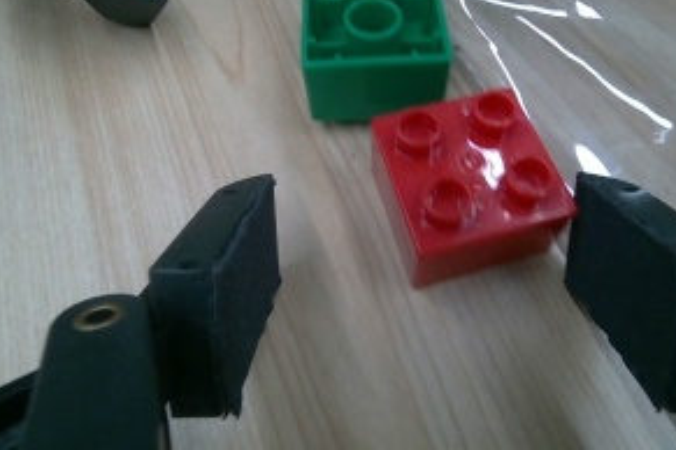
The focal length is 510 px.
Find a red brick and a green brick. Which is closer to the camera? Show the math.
Red brick: at (470, 179), depth ≈ 9.5 cm
Green brick: at (375, 19), depth ≈ 11.6 cm
Comparison: 9.5 < 11.6
Closer: red brick
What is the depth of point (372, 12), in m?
0.115
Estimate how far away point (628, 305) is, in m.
0.073
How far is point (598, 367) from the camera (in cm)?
9.6
